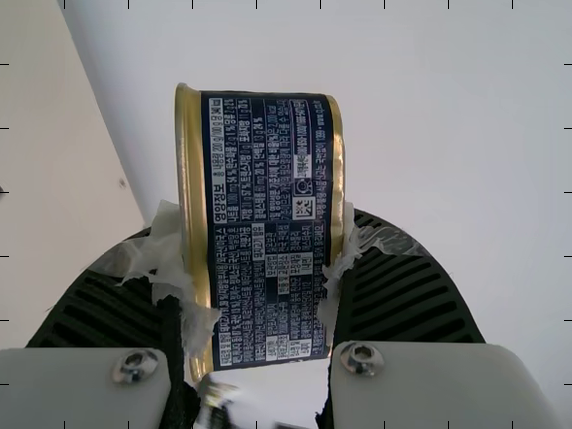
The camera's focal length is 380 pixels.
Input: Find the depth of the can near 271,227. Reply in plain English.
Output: Approximately 0.10 metres.
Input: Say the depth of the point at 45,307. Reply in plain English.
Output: Roughly 0.55 metres from the viewpoint.
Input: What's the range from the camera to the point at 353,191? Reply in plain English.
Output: I'd estimate 0.70 metres.
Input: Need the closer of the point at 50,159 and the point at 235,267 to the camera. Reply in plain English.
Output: That would be the point at 235,267.
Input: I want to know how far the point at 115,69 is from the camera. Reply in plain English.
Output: Depth: 0.55 metres.
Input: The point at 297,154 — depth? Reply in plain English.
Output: 0.10 metres from the camera.
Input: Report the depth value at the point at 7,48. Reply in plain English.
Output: 0.39 metres from the camera.
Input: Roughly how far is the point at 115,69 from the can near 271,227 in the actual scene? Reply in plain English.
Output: Roughly 0.56 metres.
